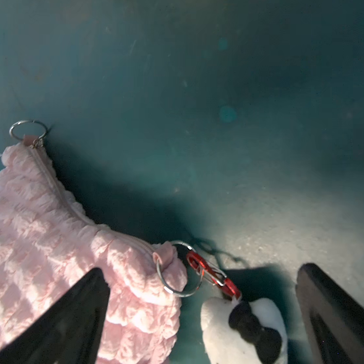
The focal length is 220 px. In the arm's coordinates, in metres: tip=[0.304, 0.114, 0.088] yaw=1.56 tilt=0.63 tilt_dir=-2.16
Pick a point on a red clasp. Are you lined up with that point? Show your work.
Red clasp: pixel (211, 276)
Where the gripper would land if lowered vertically: (252, 219)
Offset right in the picture: about -0.028 m
Offset up in the picture: about -0.045 m
Picture right, in the arm's axes = (cos(yaw), sin(yaw)) = (cos(1.56), sin(1.56)) = (0.011, 1.000)
Picture up, in the arm's axes = (-sin(yaw), cos(yaw)) = (-1.000, 0.011)
Move = offset right * picture right + offset up * picture up = -0.028 * (0.011, 1.000) + (-0.045) * (-1.000, 0.011) = (0.045, -0.028) m
Target = tip + move = (0.304, 0.114) + (0.045, -0.028) = (0.349, 0.086) m
Length of the move = sqrt(0.045^2 + (-0.028)^2) = 0.053 m
Lined up (within 0.02 m)? 0.053 >= 0.02, so no
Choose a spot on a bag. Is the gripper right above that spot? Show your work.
Bag: pixel (35, 250)
Where the gripper would land if lowered vertically: (252, 219)
Offset right in the picture: about -0.174 m
Offset up in the picture: about -0.040 m
Picture right, in the arm's axes = (cos(yaw), sin(yaw)) = (cos(1.56), sin(1.56)) = (0.011, 1.000)
Picture up, in the arm's axes = (-sin(yaw), cos(yaw)) = (-1.000, 0.011)
Move = offset right * picture right + offset up * picture up = -0.174 * (0.011, 1.000) + (-0.040) * (-1.000, 0.011) = (0.038, -0.174) m
Target = tip + move = (0.304, 0.114) + (0.038, -0.174) = (0.342, -0.060) m
Length of the move = sqrt(0.038^2 + (-0.174)^2) = 0.178 m
Lined up (within 0.02 m)? 0.178 >= 0.02, so no
